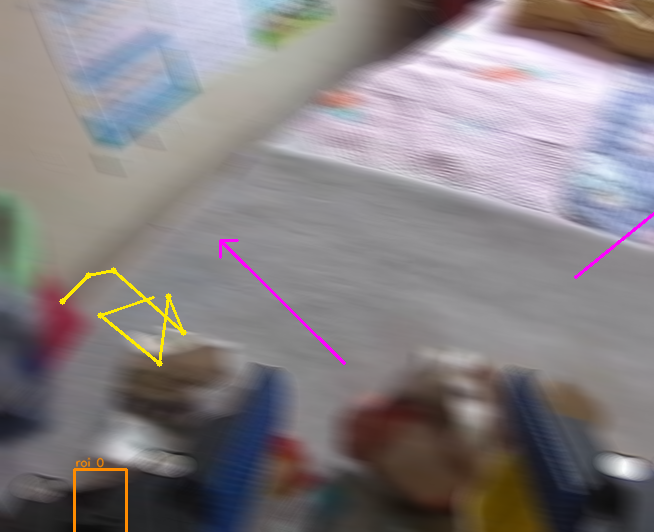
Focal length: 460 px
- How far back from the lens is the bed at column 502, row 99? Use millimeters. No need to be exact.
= 944
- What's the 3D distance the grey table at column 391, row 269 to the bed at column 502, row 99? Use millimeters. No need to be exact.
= 883
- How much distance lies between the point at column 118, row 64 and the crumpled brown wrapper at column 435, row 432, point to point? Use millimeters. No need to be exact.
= 1526
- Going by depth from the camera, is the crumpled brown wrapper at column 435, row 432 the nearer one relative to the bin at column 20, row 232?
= Yes
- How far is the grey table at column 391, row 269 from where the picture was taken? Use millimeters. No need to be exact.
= 239
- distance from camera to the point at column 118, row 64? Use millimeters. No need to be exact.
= 1272
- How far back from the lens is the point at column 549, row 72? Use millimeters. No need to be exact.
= 1006
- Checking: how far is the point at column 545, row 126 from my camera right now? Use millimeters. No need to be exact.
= 850
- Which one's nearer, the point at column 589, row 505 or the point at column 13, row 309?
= point at column 589, row 505
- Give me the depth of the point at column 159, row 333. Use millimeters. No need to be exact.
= 241
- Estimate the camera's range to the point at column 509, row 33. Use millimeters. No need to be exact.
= 1210
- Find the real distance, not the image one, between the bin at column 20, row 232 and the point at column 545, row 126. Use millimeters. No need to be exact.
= 931
